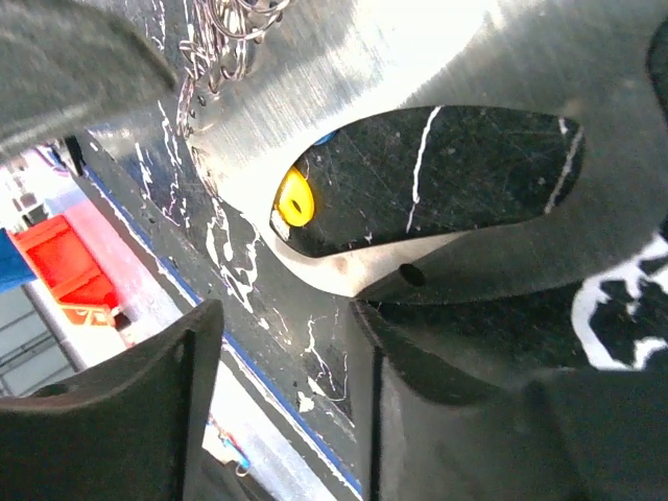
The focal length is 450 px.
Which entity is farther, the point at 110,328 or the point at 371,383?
the point at 110,328

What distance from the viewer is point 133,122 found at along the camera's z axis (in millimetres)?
223

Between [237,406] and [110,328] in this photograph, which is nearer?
[237,406]

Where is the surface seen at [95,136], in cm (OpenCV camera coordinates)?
(-16.0, -7.7, 29.4)

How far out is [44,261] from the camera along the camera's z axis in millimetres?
643

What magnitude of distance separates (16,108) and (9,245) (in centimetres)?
141.0

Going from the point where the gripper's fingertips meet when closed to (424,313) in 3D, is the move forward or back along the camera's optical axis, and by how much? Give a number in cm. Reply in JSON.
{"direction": "back", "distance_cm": 2.1}

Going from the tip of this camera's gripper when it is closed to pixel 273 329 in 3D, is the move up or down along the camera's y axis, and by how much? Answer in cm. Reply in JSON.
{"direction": "down", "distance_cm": 2.0}

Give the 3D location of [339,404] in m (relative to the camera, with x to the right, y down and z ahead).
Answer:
(0.002, 0.072, 0.212)

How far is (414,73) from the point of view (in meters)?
0.089

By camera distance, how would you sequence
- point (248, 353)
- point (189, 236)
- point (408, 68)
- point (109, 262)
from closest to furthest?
point (408, 68) → point (189, 236) → point (248, 353) → point (109, 262)

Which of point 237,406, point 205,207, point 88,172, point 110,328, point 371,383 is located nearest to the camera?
point 371,383

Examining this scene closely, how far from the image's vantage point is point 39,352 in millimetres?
2071

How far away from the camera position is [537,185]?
83mm

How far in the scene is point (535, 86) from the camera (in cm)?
7.5

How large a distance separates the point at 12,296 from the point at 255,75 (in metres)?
2.478

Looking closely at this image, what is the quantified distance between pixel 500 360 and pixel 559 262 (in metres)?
0.037

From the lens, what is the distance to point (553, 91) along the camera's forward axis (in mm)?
73

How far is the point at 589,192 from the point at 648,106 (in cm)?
1.6

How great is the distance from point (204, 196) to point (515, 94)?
154mm

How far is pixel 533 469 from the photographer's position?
0.143ft

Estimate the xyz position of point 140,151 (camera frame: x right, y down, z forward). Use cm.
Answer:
(-10.5, -5.3, 23.8)

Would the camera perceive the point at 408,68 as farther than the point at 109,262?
No

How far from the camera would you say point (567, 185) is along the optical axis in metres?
0.079

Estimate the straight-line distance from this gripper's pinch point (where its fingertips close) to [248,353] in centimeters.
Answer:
15.9

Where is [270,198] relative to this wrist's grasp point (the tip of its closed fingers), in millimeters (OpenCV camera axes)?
(-5, -37, 7)

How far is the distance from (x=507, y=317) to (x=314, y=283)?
73mm
